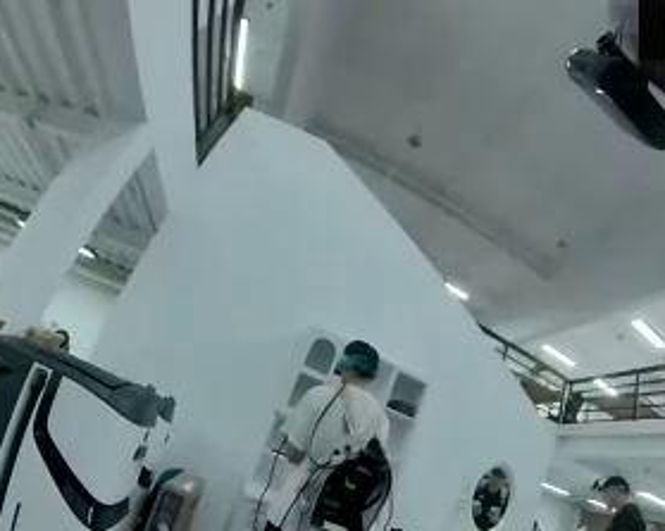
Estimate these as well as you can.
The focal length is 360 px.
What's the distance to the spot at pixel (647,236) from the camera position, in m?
4.68 meters
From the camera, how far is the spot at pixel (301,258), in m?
2.74 meters
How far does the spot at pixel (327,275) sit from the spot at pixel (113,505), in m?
2.09 meters
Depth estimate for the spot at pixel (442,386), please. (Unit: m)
2.61 meters
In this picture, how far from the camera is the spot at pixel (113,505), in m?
0.88 meters
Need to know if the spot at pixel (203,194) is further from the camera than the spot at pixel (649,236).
no
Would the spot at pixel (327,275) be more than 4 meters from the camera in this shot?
no
